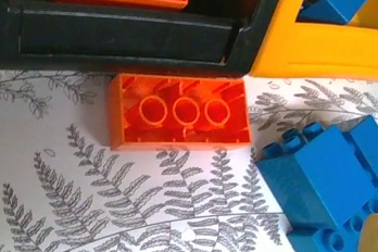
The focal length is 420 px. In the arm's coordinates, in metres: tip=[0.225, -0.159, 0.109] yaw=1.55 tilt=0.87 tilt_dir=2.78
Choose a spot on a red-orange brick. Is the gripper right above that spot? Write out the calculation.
Red-orange brick: at (178, 112)
Going straight down, the gripper lands at: (65, 237)
Offset right in the image ≈ 0.046 m
Offset up in the image ≈ 0.054 m
Image right, in the arm's axes = (cos(yaw), sin(yaw)) = (cos(1.55), sin(1.55)) = (0.021, 1.000)
Image up, in the arm's axes = (-sin(yaw), cos(yaw)) = (-1.000, 0.021)
Move = offset right × image right + offset up × image up = 0.046 × (0.021, 1.000) + 0.054 × (-1.000, 0.021) = (-0.053, 0.047) m
Goal = tip + move = (0.225, -0.159) + (-0.053, 0.047) = (0.172, -0.112) m
Length of the move = √((-0.053)² + 0.047²) = 0.071 m
Lined up (within 0.02 m)? 0.071 ≥ 0.02, so no
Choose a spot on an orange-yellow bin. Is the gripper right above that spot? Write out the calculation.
Orange-yellow bin: at (354, 43)
Going straight down, the gripper lands at: (65, 237)
Offset right in the image ≈ 0.132 m
Offset up in the image ≈ 0.090 m
Image right, in the arm's axes = (cos(yaw), sin(yaw)) = (cos(1.55), sin(1.55)) = (0.021, 1.000)
Image up, in the arm's axes = (-sin(yaw), cos(yaw)) = (-1.000, 0.021)
Move = offset right × image right + offset up × image up = 0.132 × (0.021, 1.000) + 0.090 × (-1.000, 0.021) = (-0.087, 0.134) m
Goal = tip + move = (0.225, -0.159) + (-0.087, 0.134) = (0.138, -0.025) m
Length of the move = √((-0.087)² + 0.134²) = 0.160 m
Lined up (within 0.02 m)? 0.160 ≥ 0.02, so no
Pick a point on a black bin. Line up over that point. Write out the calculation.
Black bin: at (115, 33)
Going straight down, the gripper lands at: (65, 237)
Offset right in the image ≈ 0.008 m
Offset up in the image ≈ 0.077 m
Image right, in the arm's axes = (cos(yaw), sin(yaw)) = (cos(1.55), sin(1.55)) = (0.021, 1.000)
Image up, in the arm's axes = (-sin(yaw), cos(yaw)) = (-1.000, 0.021)
Move = offset right × image right + offset up × image up = 0.008 × (0.021, 1.000) + 0.077 × (-1.000, 0.021) = (-0.077, 0.010) m
Goal = tip + move = (0.225, -0.159) + (-0.077, 0.010) = (0.148, -0.149) m
Length of the move = √((-0.077)² + 0.010²) = 0.078 m
Lined up already (within 0.02 m)? 0.078 ≥ 0.02, so no
